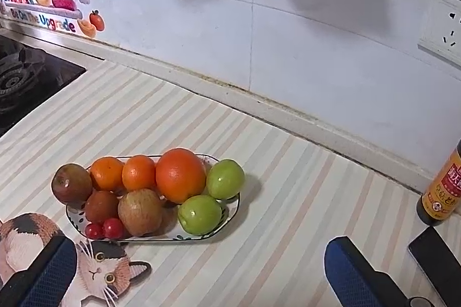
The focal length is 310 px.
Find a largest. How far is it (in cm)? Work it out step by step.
Pixel: (179, 175)
Edges: (157, 186), (203, 162)
Span in the image = √((203 - 157)² + (186 - 162)²) = 52 px
True span ≈ 7.6 cm
Depth = focal length × true span / span in the image = 310 × 7.6 / 52 = 45.3 cm
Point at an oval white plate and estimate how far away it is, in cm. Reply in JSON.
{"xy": [201, 239], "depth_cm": 41.5}
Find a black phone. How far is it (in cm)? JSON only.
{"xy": [443, 268], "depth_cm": 35.4}
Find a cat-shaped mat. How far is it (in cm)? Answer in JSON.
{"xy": [95, 268], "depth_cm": 42.0}
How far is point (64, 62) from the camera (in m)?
0.813
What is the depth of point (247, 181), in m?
0.511
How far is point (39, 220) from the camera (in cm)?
47.7
